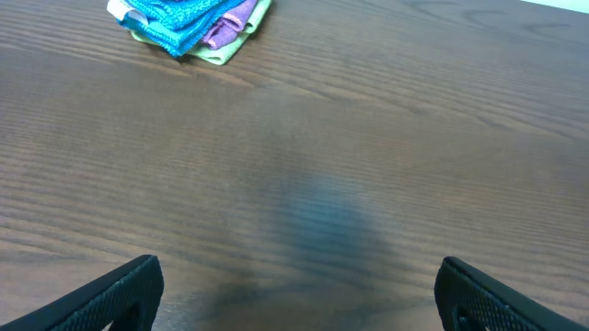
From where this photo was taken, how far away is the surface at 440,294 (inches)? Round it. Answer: The depth is 4 inches.
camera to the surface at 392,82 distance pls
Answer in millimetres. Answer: Depth: 336 millimetres.
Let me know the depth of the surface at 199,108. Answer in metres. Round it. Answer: Around 0.27 metres.
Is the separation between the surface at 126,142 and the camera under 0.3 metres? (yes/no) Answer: Yes.
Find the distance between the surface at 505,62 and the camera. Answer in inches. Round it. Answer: Estimated at 16 inches.
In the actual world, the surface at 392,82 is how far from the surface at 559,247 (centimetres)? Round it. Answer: Approximately 22 centimetres.
